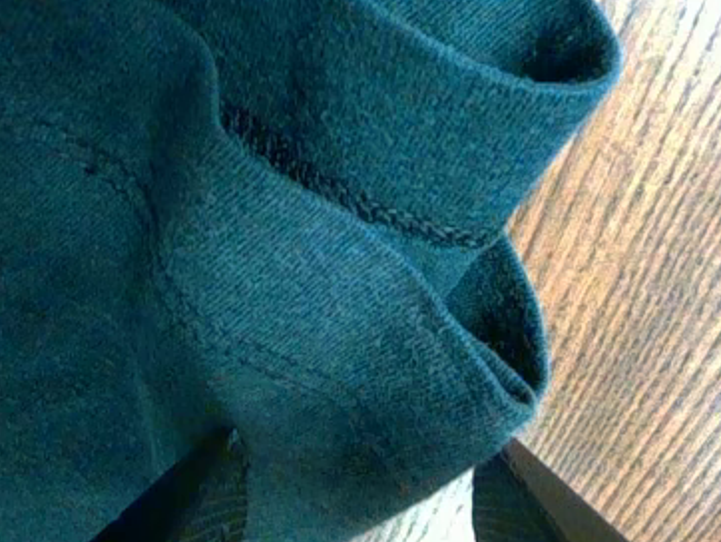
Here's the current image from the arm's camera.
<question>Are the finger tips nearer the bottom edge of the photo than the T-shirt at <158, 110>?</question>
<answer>Yes.</answer>
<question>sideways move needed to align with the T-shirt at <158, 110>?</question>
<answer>Left 2.3 cm.</answer>
